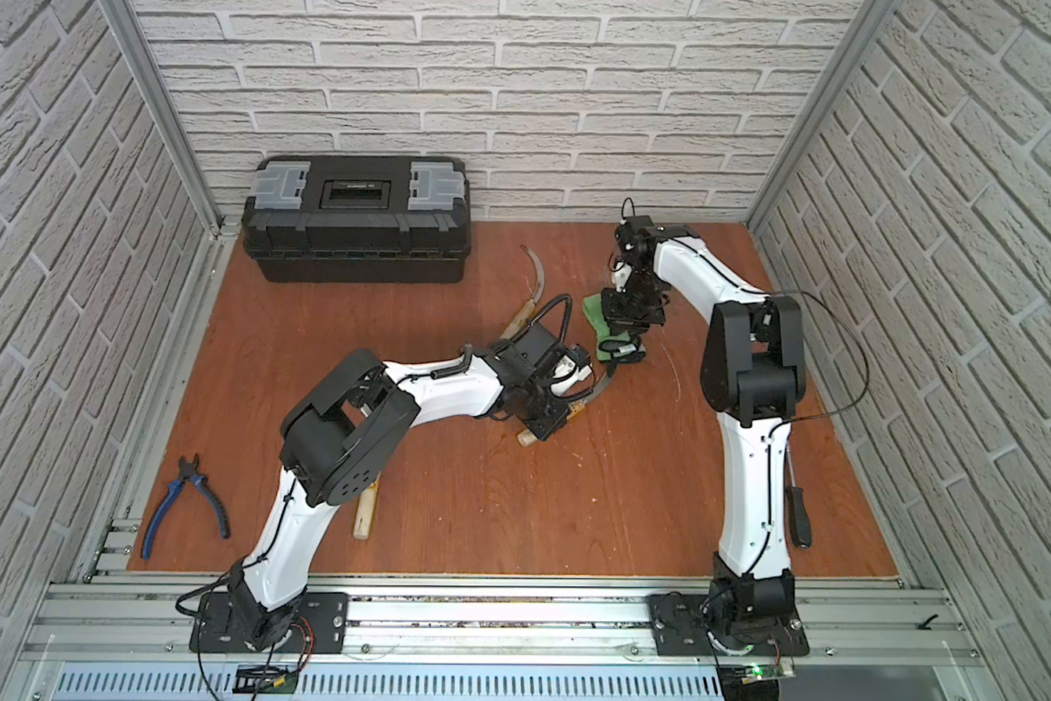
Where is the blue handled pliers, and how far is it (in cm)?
(189, 472), 87.6 cm
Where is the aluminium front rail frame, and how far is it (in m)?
(585, 626), 0.772 m
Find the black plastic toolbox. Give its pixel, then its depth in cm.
(308, 217), 99.7 cm
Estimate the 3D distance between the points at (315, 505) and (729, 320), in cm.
46.8
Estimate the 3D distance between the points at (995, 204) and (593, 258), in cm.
61.0
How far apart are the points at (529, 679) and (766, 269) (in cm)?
91.6
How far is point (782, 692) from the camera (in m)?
0.72
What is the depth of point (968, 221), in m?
0.74
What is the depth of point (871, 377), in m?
0.92
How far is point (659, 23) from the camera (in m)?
0.94
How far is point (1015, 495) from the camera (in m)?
0.68
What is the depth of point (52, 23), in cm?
76.6
